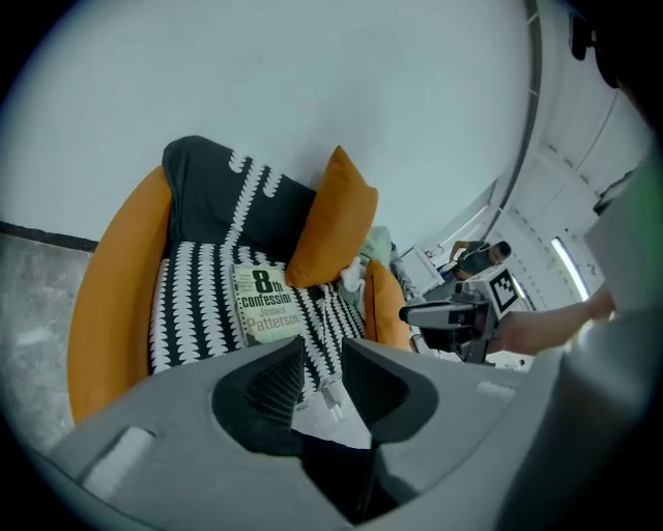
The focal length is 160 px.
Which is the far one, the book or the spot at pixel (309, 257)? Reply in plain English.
The spot at pixel (309, 257), it's more distant.
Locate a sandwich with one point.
There isn't a sandwich in this view.
